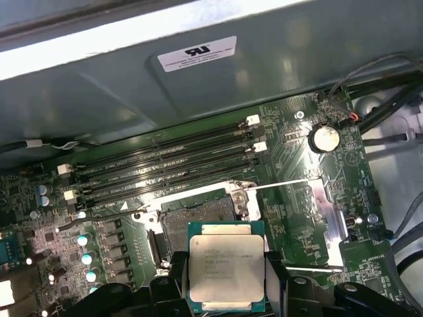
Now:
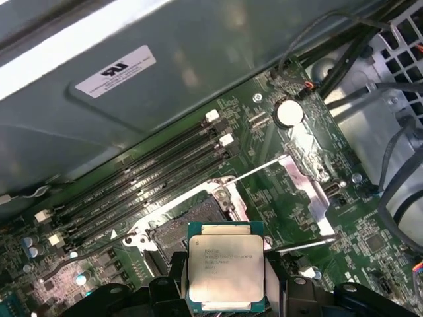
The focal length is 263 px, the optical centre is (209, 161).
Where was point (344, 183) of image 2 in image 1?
[360, 220]
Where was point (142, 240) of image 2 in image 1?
[151, 219]
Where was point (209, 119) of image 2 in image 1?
[249, 123]
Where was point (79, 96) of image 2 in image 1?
[155, 67]
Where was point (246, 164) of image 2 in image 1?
[271, 176]
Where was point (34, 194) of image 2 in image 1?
[62, 146]
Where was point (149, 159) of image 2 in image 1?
[179, 144]
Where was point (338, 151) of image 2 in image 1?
[361, 188]
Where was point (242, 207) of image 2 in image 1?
[257, 215]
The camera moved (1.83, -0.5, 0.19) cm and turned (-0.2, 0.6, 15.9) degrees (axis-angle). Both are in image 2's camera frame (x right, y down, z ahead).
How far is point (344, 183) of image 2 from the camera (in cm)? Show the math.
Same point in image 1: (360, 220)
Lens distortion: small
Corrected for the turn = (360, 220) rotated by (0.2, -0.6, -15.9) degrees = (366, 176)
Shift in x = 366 - 344 = 22 px
Pixels from centre = 366 - 209 = 157 px
Depth = (focal length · move right - pixels from centre · move ahead) / shift = (263 · 1.83 - 157 · 0.19) / 22 = (481.29 - 29.83) / 22 = 451.46 / 22 = 20.5 cm
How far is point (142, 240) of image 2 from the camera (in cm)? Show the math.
Same point in image 1: (151, 219)
Lens distortion: small
Corrected for the turn = (151, 219) rotated by (0.2, -0.6, -15.9) degrees = (166, 232)
Shift in x = 166 - 142 = 24 px
Pixels from centre = 166 - 209 = -43 px
Depth = (focal length · move right - pixels from centre · move ahead) / shift = (263 · 1.83 - (-43) · 0.19) / 24 = (481.29 - (-8.17)) / 24 = 489.46 / 24 = 20.4 cm
